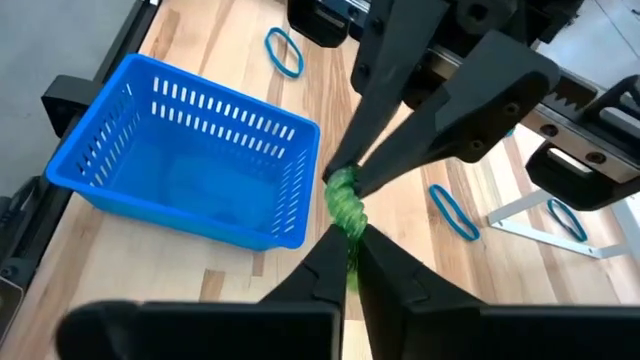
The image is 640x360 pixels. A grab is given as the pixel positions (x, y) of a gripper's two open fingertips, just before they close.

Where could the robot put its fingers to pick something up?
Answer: [[60, 140], [136, 149]]

